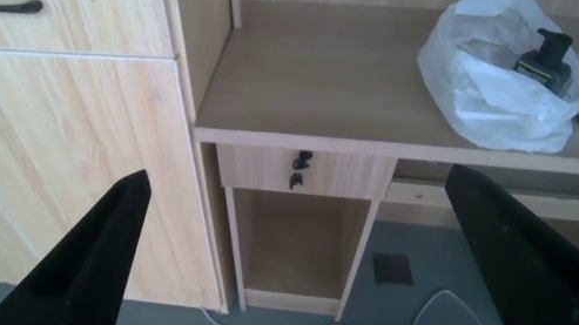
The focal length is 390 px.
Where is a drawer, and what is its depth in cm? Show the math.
Pixel: (343, 174)
Edge pixels: (219, 166), (387, 178)
Span in pixels = √((387 - 219)² + (178 - 166)²) = 168 px
True span ≈ 28.0 cm
Distance = focal length × true span / span in pixels = 390 × 28.0 / 168 = 65.0 cm
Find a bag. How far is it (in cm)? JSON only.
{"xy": [507, 114], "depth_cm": 50.4}
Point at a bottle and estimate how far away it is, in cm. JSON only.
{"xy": [540, 65], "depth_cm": 52.5}
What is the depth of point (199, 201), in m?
0.71
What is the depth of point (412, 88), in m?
0.65
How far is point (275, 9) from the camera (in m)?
0.82
